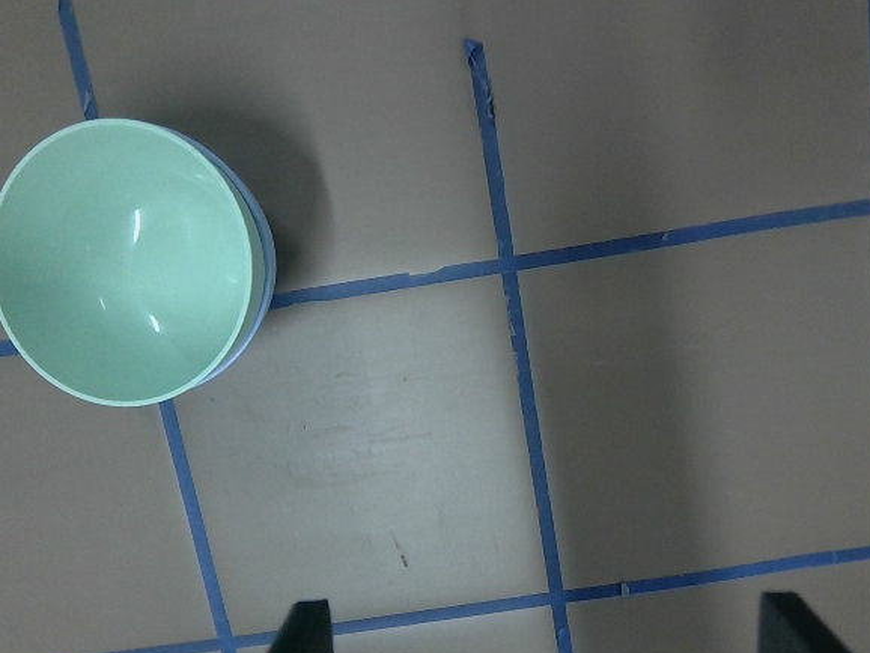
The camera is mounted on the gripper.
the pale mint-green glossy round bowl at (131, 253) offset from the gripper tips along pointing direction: 0.288 metres
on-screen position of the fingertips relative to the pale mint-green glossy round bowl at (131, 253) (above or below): below
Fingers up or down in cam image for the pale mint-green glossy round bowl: up
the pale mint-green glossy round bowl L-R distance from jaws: left: 0.237 metres
